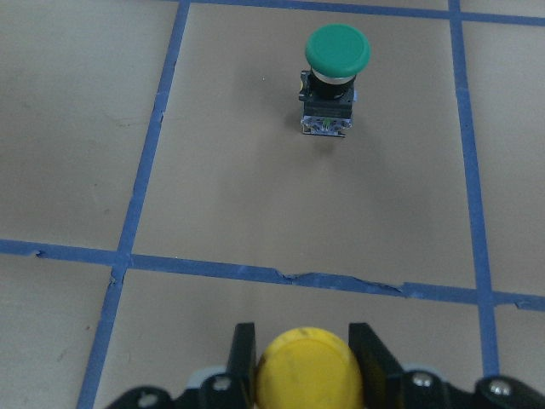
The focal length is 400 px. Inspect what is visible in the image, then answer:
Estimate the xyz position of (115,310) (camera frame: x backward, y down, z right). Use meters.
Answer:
(-0.255, 0.068, -0.102)

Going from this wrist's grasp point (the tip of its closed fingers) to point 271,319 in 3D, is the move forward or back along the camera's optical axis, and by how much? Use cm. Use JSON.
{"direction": "forward", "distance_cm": 9.0}

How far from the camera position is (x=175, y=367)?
242mm

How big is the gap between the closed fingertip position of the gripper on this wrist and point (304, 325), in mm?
91

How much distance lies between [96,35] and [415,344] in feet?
1.137

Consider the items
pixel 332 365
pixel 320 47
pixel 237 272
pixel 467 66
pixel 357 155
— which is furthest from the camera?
pixel 467 66

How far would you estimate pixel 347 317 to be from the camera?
0.250 m

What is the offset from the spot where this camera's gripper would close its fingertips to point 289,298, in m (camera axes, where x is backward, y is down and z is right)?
(-0.095, 0.003, -0.002)

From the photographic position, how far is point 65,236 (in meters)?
0.274

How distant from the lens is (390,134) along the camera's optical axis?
0.973 feet

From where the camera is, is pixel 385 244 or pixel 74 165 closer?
pixel 385 244

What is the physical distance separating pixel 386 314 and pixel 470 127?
15.6cm

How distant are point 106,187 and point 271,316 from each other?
151mm

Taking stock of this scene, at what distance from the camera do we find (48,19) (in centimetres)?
34.7

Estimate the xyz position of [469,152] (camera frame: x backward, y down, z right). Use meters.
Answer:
(-0.289, -0.038, 0.143)

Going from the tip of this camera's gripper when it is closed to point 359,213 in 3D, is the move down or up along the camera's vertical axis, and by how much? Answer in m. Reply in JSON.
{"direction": "up", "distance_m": 0.051}

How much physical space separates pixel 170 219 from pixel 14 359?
0.129m

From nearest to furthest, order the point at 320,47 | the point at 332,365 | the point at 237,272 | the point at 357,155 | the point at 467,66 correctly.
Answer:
the point at 332,365, the point at 320,47, the point at 237,272, the point at 357,155, the point at 467,66

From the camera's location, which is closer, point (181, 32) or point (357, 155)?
point (357, 155)

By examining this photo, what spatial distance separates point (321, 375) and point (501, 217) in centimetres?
20.3

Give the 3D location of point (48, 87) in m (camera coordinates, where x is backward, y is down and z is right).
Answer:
(-0.321, -0.095, -0.184)

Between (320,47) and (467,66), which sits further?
(467,66)

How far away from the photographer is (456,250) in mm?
264

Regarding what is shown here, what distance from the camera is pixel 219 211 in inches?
10.94

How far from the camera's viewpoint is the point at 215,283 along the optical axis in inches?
10.23

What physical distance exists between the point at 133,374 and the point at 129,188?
12.5 cm

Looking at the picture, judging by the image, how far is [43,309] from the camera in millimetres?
256
